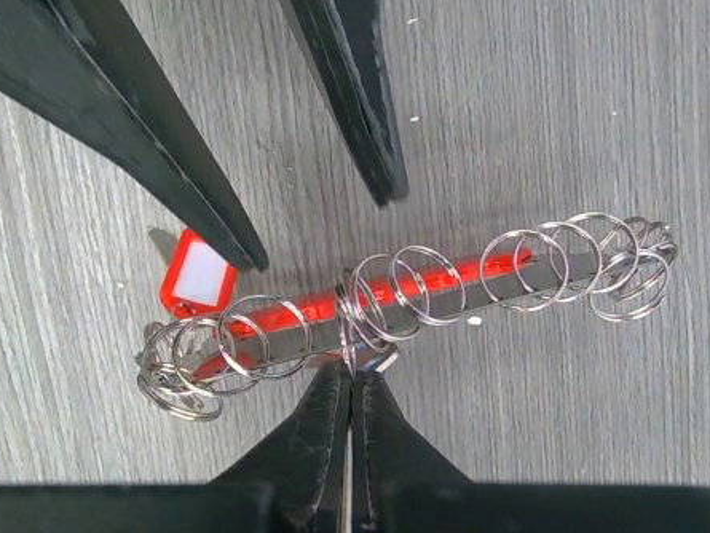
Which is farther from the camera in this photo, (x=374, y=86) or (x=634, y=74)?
(x=634, y=74)

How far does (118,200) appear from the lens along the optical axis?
0.738 ft

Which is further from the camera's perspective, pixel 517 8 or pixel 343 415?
pixel 517 8

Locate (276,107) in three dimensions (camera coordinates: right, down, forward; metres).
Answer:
(-0.028, -0.056, 0.228)

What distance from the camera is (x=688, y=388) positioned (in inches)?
10.03

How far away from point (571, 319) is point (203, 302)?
143mm

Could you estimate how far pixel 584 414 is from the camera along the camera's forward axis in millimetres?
251

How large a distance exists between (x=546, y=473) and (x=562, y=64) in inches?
6.35

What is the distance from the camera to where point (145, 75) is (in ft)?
0.342

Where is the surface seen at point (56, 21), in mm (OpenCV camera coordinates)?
(-39, -32, 83)

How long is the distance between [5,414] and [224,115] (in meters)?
0.136

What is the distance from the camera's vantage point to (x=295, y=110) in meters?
0.228

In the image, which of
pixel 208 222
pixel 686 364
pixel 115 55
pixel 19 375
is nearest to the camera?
pixel 115 55

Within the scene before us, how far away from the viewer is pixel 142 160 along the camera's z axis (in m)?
0.101

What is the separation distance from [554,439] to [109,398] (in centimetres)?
17.6

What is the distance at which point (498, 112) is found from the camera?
23.6 centimetres

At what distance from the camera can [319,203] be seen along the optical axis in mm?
232

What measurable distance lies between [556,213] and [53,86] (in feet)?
0.640

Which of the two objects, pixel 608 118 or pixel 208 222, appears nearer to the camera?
pixel 208 222

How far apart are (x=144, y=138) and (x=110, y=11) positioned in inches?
0.95

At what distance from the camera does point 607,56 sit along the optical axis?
238 millimetres

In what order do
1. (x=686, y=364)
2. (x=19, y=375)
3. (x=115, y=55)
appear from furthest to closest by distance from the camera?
(x=686, y=364) > (x=19, y=375) > (x=115, y=55)

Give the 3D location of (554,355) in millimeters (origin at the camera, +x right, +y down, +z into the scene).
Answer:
(80, 36, 247)
